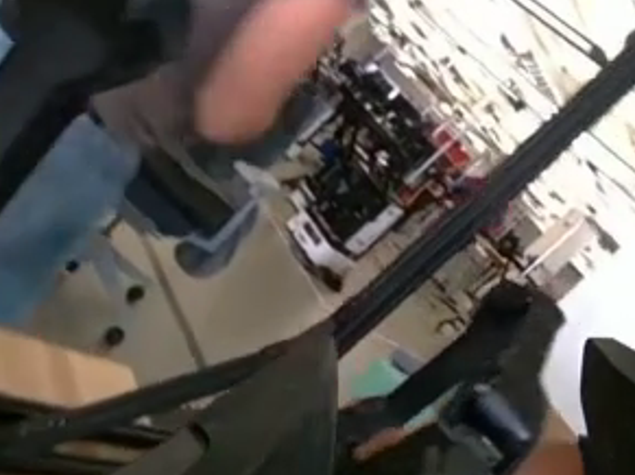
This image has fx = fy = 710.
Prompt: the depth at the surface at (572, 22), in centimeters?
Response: 448.3

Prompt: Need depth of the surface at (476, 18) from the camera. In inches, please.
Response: 191.5

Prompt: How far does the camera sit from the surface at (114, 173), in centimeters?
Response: 67.9

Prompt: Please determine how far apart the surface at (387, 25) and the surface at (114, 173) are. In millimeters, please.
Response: 4899

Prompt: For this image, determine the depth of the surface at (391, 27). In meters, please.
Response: 5.250

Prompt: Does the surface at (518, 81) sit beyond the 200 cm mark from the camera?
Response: Yes

